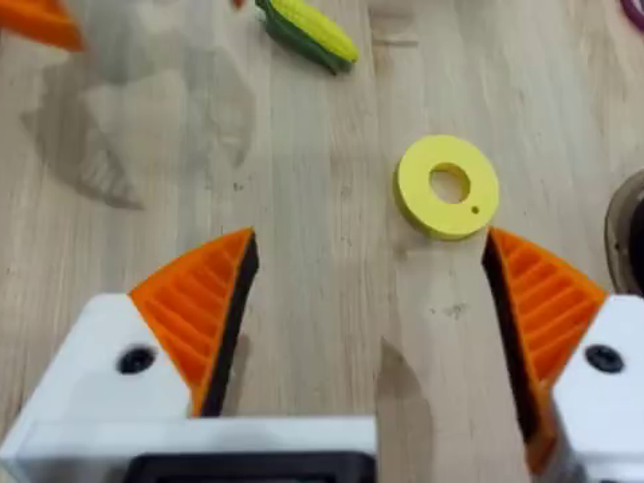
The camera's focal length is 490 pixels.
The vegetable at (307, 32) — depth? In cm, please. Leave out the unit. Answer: 39.9
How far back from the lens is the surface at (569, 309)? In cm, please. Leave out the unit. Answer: 16.1
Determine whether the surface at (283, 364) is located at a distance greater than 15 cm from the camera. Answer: Yes.
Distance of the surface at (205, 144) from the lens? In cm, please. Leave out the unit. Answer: 38.1
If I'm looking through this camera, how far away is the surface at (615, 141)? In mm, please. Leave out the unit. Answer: 463
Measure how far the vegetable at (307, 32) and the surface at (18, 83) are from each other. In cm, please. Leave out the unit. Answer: 21.7
